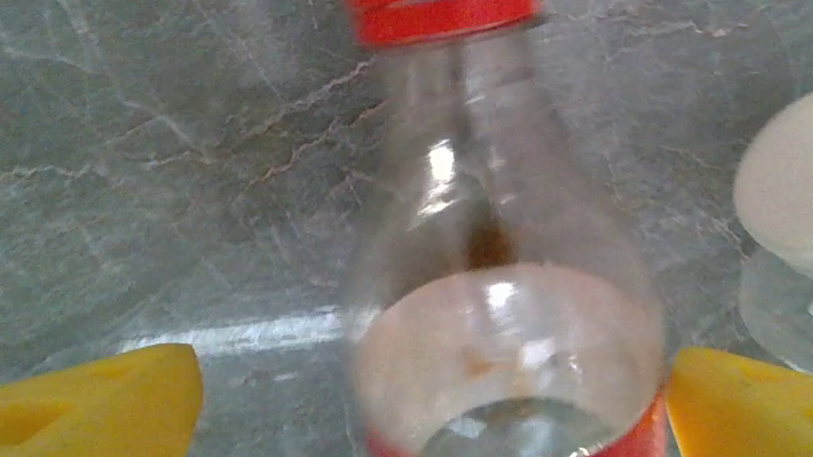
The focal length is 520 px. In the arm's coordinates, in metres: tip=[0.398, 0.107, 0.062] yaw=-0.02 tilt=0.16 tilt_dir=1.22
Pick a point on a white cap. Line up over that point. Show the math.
White cap: pixel (802, 191)
Spot straight below the gripper: (435, 369)
Offset right in the picture ≈ 0.074 m
Offset up in the picture ≈ 0.027 m
Picture right, in the arm's axes = (cos(yaw), sin(yaw)) = (cos(-0.02), sin(-0.02)) = (1.000, -0.020)
Picture up, in the arm's axes = (-sin(yaw), cos(yaw)) = (0.020, 1.000)
Move = offset right × picture right + offset up × picture up = 0.074 × (1.000, -0.020) + 0.027 × (0.020, 1.000) = (0.075, 0.026) m
Target = tip + move = (0.398, 0.107) + (0.075, 0.026) = (0.473, 0.133) m
Distance to move = √(0.075² + 0.026²) = 0.079 m
Already lined up (within 0.02 m)? 0.079 ≥ 0.02, so no
